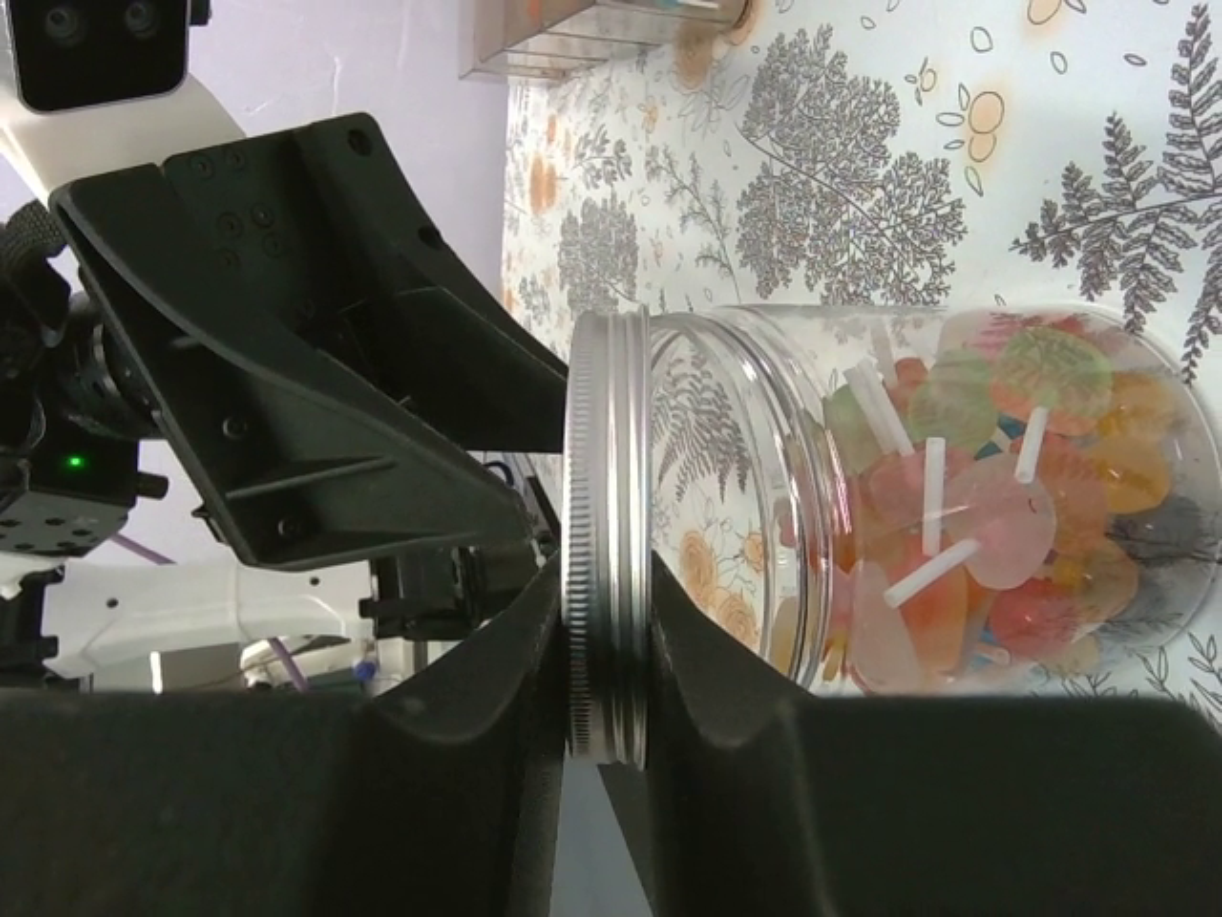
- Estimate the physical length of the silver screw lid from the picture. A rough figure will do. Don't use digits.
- Seven centimetres
